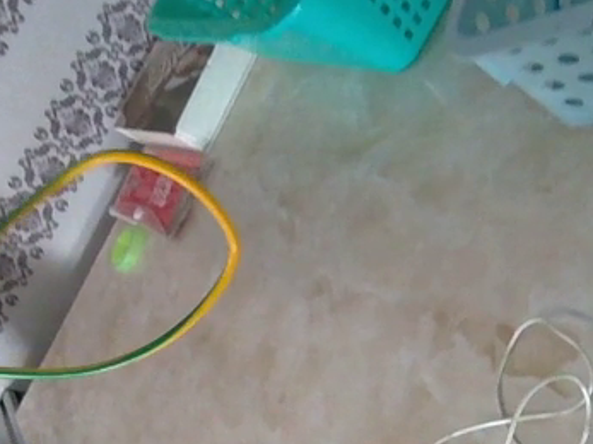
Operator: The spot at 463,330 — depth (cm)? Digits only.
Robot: 31.3
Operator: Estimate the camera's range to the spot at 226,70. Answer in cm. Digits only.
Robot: 59.3
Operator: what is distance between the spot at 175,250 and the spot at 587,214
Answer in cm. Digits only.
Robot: 36.0
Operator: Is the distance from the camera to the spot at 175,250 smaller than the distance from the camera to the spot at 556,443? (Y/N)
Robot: N
